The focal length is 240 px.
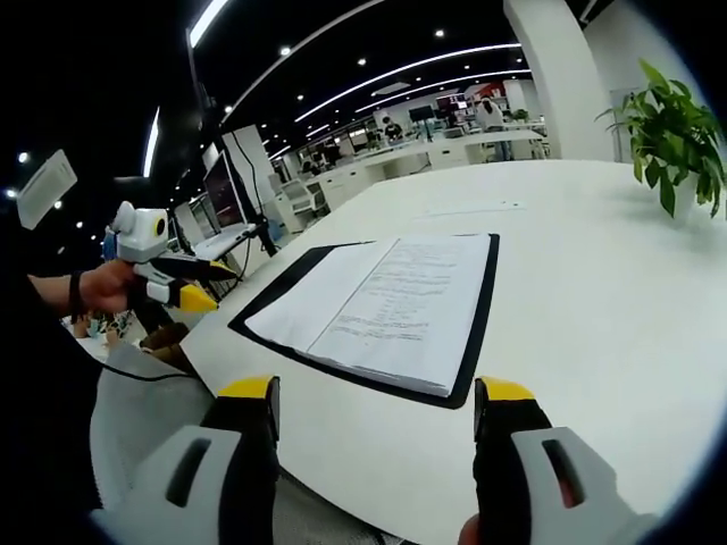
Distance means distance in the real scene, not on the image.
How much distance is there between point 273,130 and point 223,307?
18.554 ft

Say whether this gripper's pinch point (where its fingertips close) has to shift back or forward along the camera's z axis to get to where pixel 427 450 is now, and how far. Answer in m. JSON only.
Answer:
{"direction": "forward", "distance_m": 0.030}

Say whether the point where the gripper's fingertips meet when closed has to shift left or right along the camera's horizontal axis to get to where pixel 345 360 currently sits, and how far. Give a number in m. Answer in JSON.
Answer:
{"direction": "left", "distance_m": 0.034}

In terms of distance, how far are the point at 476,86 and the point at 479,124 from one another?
335.7 centimetres

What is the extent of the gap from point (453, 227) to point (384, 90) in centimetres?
632.9

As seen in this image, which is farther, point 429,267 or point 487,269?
point 429,267

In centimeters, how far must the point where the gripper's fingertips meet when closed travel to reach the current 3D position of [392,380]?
10.5

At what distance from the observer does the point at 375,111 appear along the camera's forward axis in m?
5.058

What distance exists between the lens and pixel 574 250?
10.78 inches

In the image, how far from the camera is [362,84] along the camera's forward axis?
13.022 feet

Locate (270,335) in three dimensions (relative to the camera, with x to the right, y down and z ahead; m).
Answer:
(-0.165, 0.093, 0.359)

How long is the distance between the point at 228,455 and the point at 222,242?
736 mm

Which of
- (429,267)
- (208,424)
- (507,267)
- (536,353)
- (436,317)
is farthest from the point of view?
(429,267)

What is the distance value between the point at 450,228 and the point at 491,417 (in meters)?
0.430

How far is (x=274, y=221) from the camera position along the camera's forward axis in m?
3.866

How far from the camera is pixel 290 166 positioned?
4901 millimetres

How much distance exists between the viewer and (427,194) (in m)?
0.729

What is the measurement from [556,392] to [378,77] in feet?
18.816

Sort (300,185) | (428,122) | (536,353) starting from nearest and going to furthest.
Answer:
(536,353) < (300,185) < (428,122)

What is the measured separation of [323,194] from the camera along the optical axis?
3301mm

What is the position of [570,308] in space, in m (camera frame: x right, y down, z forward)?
(0.227, 0.034, 0.204)

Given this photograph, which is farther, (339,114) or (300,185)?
(339,114)

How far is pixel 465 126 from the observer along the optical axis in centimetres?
342.1

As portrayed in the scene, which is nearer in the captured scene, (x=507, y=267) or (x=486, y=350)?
(x=486, y=350)

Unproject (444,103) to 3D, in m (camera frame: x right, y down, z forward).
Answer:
(1.488, -3.607, 3.844)

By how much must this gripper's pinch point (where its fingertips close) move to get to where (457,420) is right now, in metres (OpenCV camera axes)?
(0.067, 0.059, 0.043)

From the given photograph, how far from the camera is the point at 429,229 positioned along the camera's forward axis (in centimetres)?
49.7
